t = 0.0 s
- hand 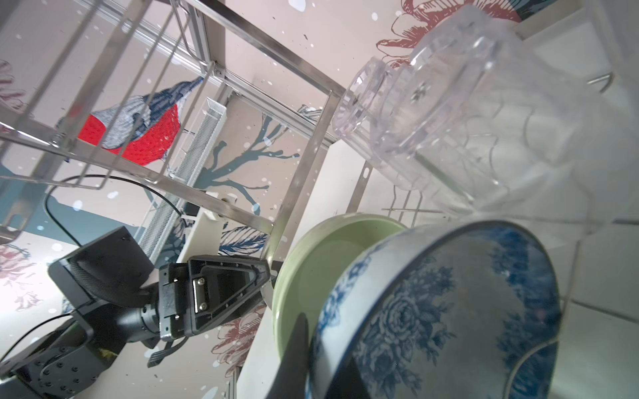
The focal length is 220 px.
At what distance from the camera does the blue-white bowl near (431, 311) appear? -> 12.7 cm
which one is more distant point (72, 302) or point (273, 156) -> point (273, 156)
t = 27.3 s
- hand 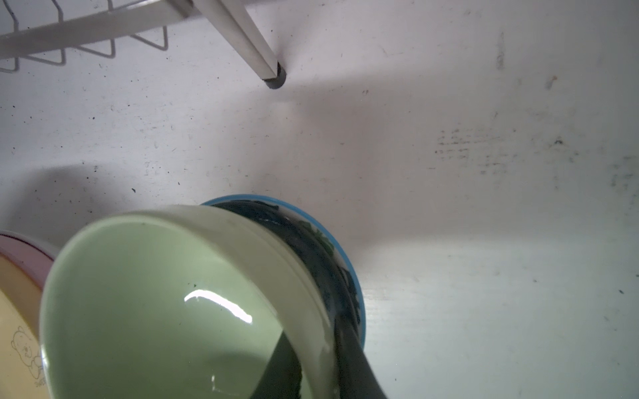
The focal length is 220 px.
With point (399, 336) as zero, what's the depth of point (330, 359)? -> -8.8 cm
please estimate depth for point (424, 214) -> 15.2 cm
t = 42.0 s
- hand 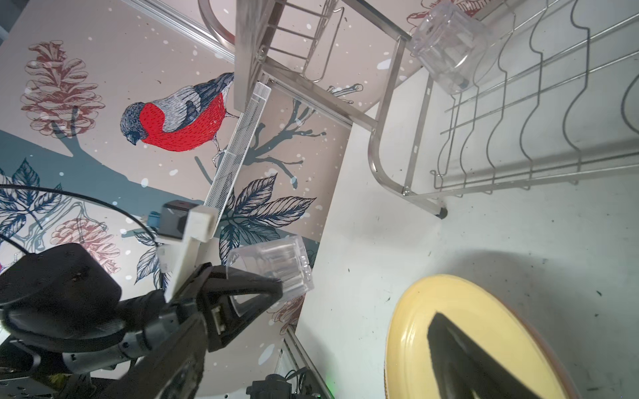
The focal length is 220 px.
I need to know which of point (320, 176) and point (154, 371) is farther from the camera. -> point (320, 176)
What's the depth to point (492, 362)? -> 6.7 cm
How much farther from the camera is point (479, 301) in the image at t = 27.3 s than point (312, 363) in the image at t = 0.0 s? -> 8.0 cm
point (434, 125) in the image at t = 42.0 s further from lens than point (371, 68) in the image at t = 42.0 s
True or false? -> false
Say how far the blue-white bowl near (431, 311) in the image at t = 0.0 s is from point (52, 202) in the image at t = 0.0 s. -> 84.4 cm
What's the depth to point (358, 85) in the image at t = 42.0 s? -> 73.0 cm
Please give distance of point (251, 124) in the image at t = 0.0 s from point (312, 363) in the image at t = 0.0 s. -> 72.4 cm
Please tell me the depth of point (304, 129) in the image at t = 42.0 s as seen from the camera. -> 82.8 cm
